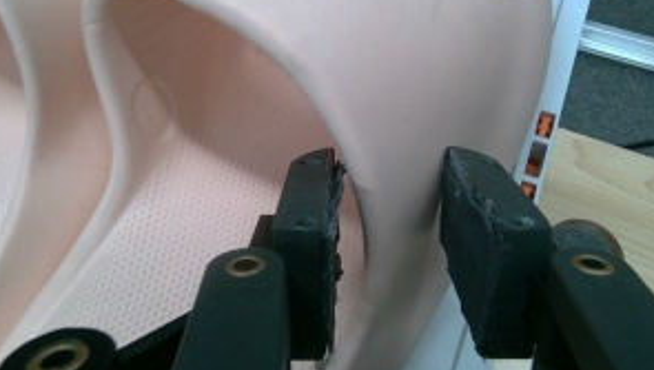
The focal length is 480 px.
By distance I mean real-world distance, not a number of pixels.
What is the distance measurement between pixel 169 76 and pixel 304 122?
1.61 inches

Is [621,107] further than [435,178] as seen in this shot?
Yes

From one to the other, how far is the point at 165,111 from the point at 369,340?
88mm

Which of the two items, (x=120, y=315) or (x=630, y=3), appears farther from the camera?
(x=630, y=3)

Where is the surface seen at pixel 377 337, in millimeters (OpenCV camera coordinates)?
(10, 30, 95)

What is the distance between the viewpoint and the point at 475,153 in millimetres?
95

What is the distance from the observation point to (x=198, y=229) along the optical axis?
135 millimetres

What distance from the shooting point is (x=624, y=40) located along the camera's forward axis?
3.588ft

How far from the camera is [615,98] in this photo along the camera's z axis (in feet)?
3.444

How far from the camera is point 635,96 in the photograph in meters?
1.043

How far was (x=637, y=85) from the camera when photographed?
3.453ft

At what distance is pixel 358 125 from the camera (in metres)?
0.081

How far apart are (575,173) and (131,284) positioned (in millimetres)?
293

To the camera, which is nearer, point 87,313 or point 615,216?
point 87,313

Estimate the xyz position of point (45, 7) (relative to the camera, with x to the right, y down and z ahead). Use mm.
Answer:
(-77, -49, 133)

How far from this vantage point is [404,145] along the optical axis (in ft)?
0.291

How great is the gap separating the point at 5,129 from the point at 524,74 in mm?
173
